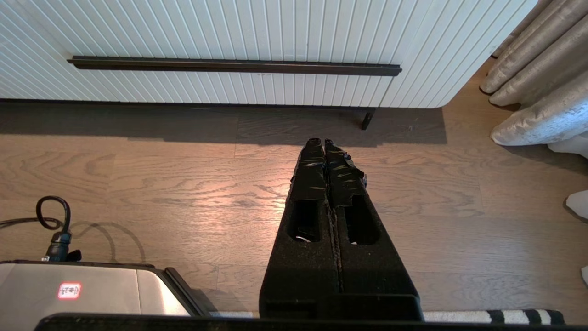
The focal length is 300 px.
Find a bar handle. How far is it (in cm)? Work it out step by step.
Position in the image: (234, 65)
Endpoints: (68, 62), (401, 70)
Apparent span = √((401 − 68)² + (70 − 62)²) = 333 px
True span ≈ 60.0 cm
Depth = focal length × true span / apparent span = 300 × 60.0 / 333 = 54.1 cm
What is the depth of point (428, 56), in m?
0.510
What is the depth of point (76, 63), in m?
0.526
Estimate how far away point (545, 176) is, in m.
0.728
